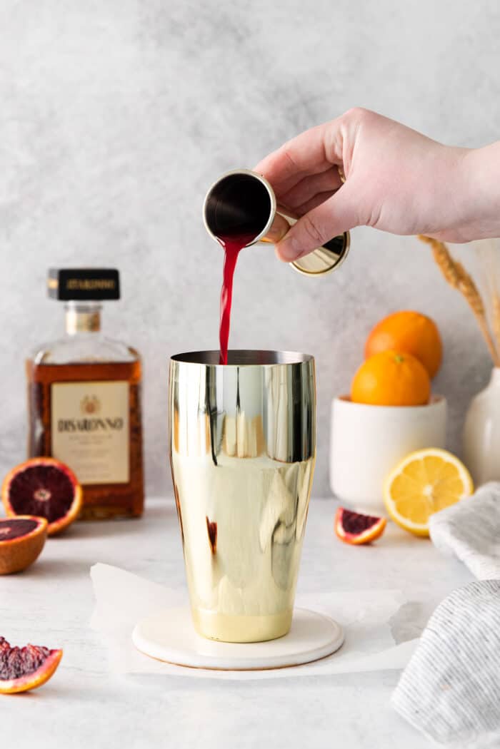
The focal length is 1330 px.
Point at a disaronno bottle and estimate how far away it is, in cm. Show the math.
Location: (89, 399)
Edges: (71, 270), (105, 515)
Size in pixels = √((105 − 71)² + (515 − 270)²) = 247 px
Real size ≈ 20.6 cm
Distance from the camera = focal length × real size / size in pixels = 1330 × 20.6 / 247 = 110.9 cm
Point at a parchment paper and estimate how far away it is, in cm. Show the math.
Location: (340, 605)
Edges: (93, 617), (417, 640)
Size in pixels = √((417 − 93)² + (640 − 617)²) = 325 px
Real size ≈ 21.1 cm
Distance from the camera = focal length × real size / size in pixels = 1330 × 21.1 / 325 = 86.3 cm
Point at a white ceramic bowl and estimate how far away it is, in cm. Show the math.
Location: (378, 445)
Edges: (330, 483), (441, 395)
Size in pixels = √((441 − 330)² + (483 − 395)²) = 142 px
Real size ≈ 12.0 cm
Distance from the camera = focal length × real size / size in pixels = 1330 × 12.0 / 142 = 112.4 cm
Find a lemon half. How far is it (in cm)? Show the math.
Location: (425, 488)
Edges: (390, 514), (459, 461)
Size in pixels = √((459 − 390)² + (514 − 461)²) = 87 px
Real size ≈ 7.2 cm
Distance from the camera = focal length × real size / size in pixels = 1330 × 7.2 / 87 = 110.1 cm
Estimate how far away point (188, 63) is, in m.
1.165
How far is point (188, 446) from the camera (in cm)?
81.1
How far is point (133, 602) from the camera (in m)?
0.891
